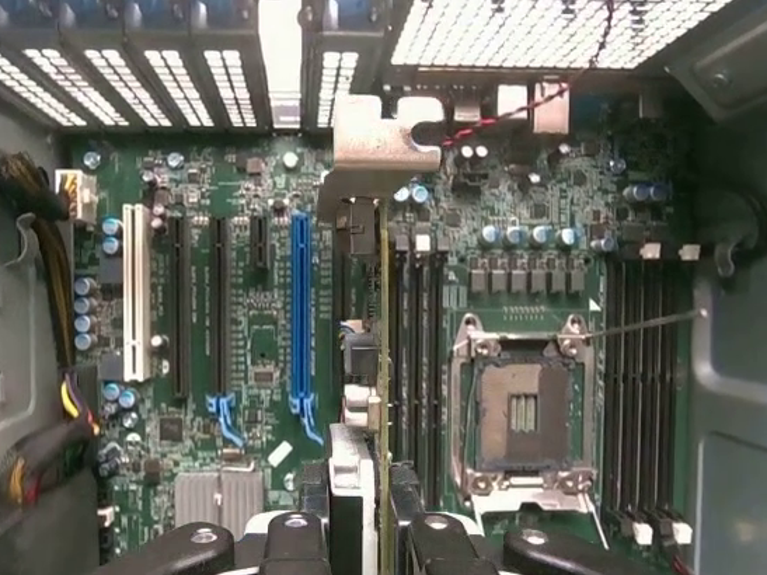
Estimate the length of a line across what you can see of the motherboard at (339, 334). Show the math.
Real size ≈ 31.5 cm
Edges: (76, 340), (685, 327)
Size in the image = √((685 - 76)² + (340 - 327)²) = 609 px
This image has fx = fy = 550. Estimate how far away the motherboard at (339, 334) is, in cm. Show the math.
Distance = focal length × real size / size in the image = 550 × 31.5 / 609 = 28.4 cm
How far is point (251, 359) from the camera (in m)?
0.283
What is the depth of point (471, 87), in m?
0.267
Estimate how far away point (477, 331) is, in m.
0.284
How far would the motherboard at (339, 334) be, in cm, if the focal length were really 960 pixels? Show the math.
Distance = focal length × real size / size in the image = 960 × 31.5 / 609 = 49.7 cm
